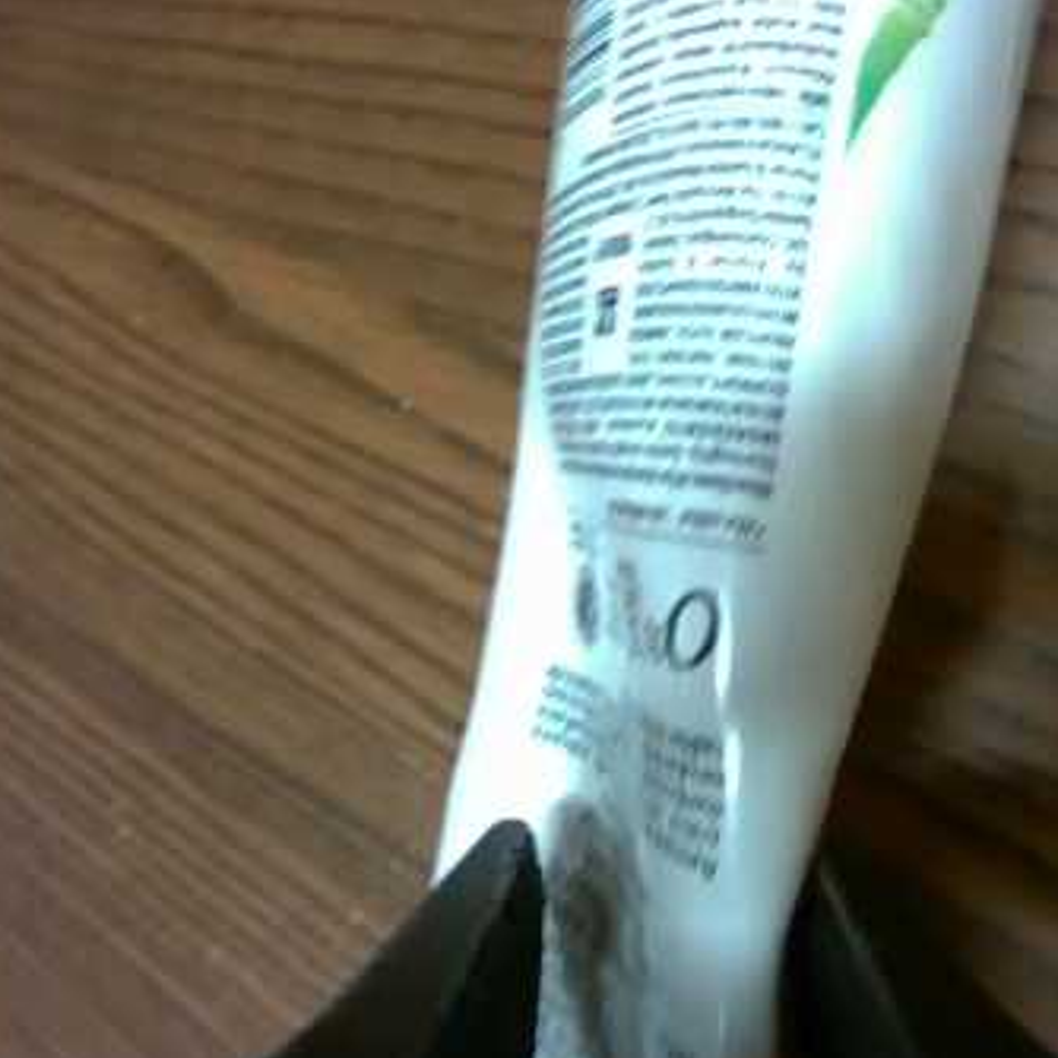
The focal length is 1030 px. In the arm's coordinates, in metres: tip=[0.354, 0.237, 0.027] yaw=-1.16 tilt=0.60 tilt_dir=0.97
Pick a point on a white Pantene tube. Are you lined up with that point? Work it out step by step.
White Pantene tube: at (790, 64)
Spot straight below the gripper: (656, 879)
Gap right in the image ≈ 0.012 m
Gap up in the image ≈ 0.075 m
Image right, in the arm's axes = (cos(yaw), sin(yaw)) = (cos(-1.16), sin(-1.16)) = (0.399, -0.917)
Image up, in the arm's axes = (-sin(yaw), cos(yaw)) = (0.917, 0.399)
Move = gap right × image right + gap up × image up = 0.012 × (0.399, -0.917) + 0.075 × (0.917, 0.399) = (0.074, 0.019) m
Target = tip + move = (0.354, 0.237) + (0.074, 0.019) = (0.428, 0.256) m
Distance to move = √(0.074² + 0.019²) = 0.076 m
Lined up (within 0.02 m)? 0.076 ≥ 0.02, so no
